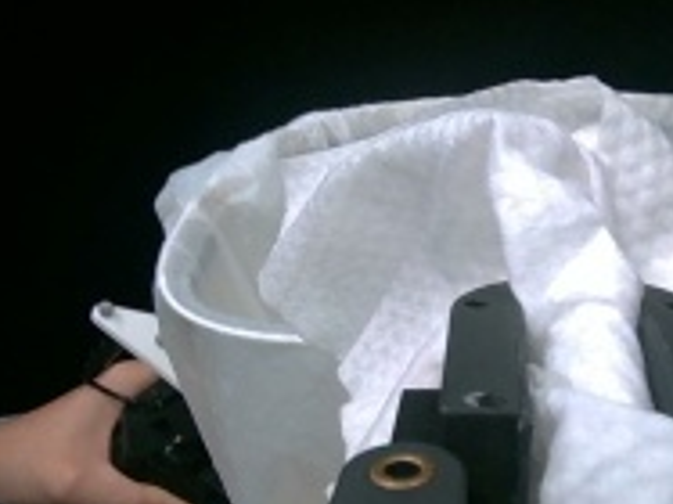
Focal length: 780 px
Which is farther from the spot the photo was taken from, the surface at (120, 257) or the surface at (77, 415)?
[a] the surface at (120, 257) [b] the surface at (77, 415)
a
From the surface at (232, 34), how far is the surface at (228, 120)?
[a] 12.1cm [b] 6.4cm
a
From this vantage point, how far off is the surface at (232, 34)?
[a] 55.7cm [b] 108.2cm [c] 209.9cm [d] 28.7cm
b
